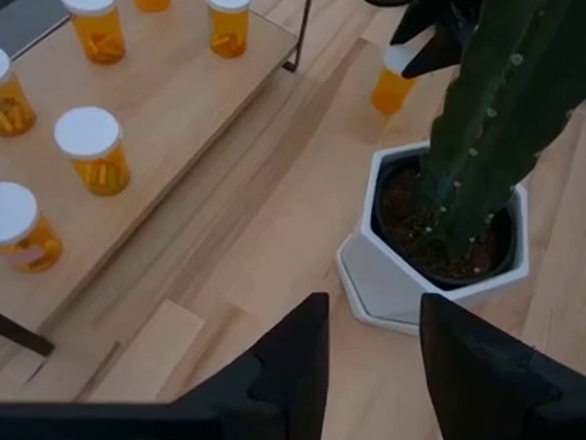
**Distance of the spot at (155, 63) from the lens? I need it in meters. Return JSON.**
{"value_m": 0.490}

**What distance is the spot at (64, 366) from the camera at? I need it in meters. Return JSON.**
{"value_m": 0.388}

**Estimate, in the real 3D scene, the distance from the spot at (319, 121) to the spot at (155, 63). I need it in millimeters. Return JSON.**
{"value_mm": 183}

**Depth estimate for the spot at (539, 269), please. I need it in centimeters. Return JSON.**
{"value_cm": 48.9}

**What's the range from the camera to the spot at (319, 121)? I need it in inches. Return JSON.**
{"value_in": 21.3}

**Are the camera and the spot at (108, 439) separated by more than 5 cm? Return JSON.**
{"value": false}

